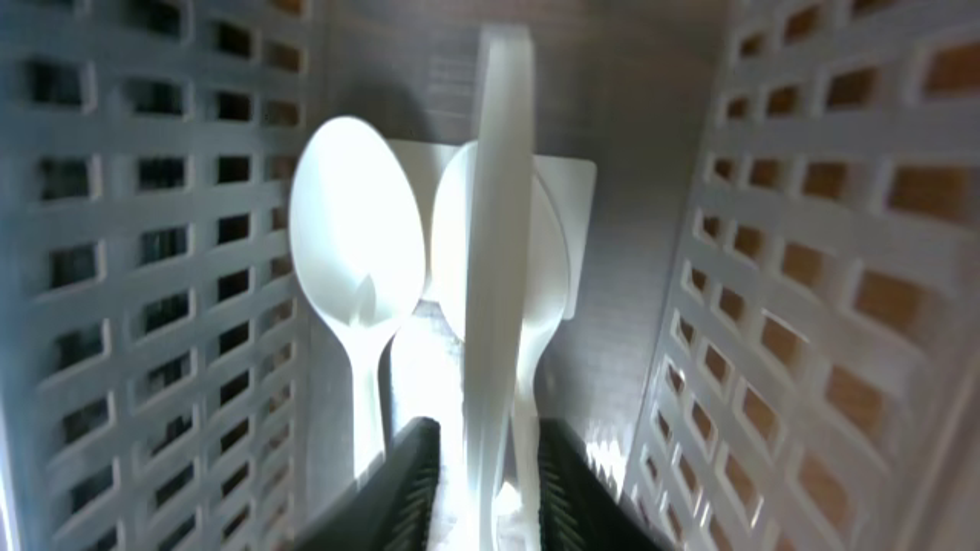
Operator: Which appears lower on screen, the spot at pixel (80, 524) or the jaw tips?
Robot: In the photo, the spot at pixel (80, 524) appears lower than the jaw tips.
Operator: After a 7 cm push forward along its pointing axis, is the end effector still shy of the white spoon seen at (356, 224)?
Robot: No.
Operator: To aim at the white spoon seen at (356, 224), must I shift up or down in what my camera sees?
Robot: Going by the hand-eye camera, the hand must shift toward the white spoon seen at (356, 224) up.
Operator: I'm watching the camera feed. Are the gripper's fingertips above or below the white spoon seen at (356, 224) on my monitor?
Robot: The gripper's fingertips appear below the white spoon seen at (356, 224) in the image.
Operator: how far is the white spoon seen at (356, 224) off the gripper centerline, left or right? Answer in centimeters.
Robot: For the fingers to line up with the white spoon seen at (356, 224), the hand should shift 3.6 cm left.
